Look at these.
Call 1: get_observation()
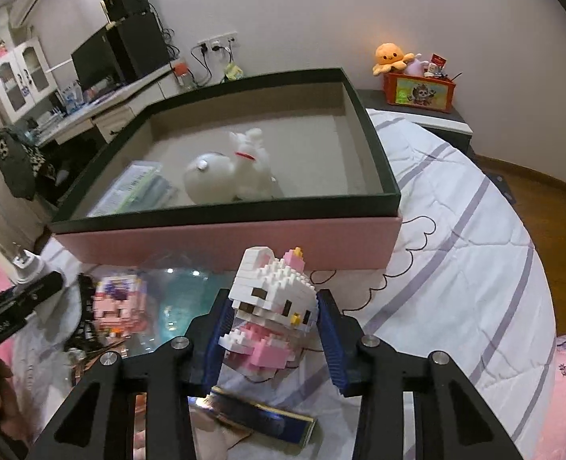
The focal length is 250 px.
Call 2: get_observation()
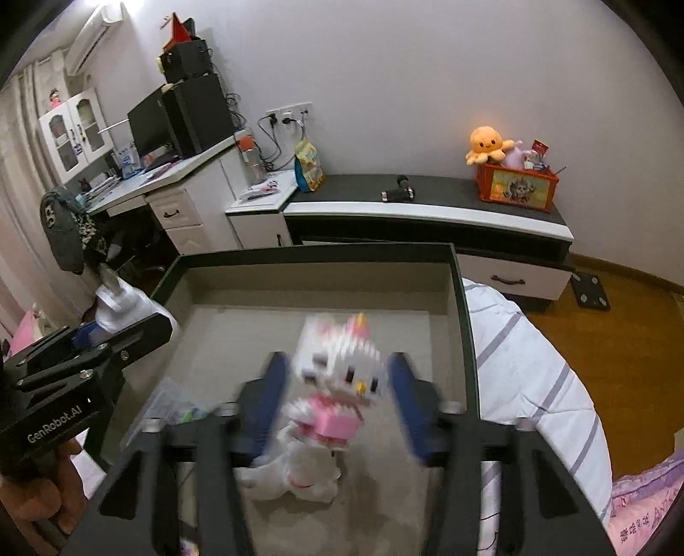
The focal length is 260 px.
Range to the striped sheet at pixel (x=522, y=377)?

The striped sheet at pixel (x=522, y=377) sits about 0.159 metres away.

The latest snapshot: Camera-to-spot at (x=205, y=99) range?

Somewhere near 0.843 metres.

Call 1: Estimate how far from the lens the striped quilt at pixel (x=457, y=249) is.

0.138 metres from the camera.

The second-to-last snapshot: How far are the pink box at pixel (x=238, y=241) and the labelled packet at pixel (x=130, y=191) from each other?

Looks like 0.127 metres.

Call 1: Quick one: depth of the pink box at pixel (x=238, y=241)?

I'd estimate 0.131 metres.

